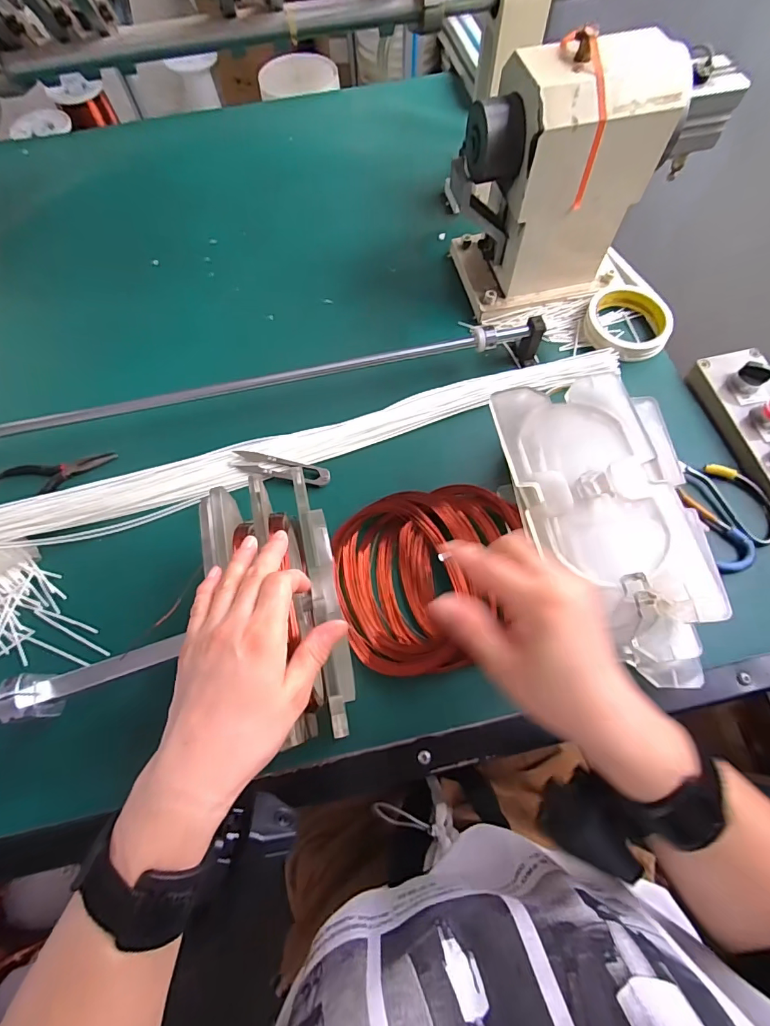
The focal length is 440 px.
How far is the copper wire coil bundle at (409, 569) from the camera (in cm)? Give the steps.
Opposite edges: (432, 489), (432, 675)
Real size parallel to the image plane ≈ 16.6 cm
Apparent size = 675 − 489 = 186 px
Depth = focal length × real size / apparent size = 440 × 16.6 / 186 = 39.3 cm
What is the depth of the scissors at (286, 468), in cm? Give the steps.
Opposite edges: (232, 458), (330, 481)
Real size parallel to the image plane ≈ 10.4 cm
Apparent size = √((330 − 232)² + (481 − 458)²) = 101 px
Depth = focal length × real size / apparent size = 440 × 10.4 / 101 = 45.3 cm
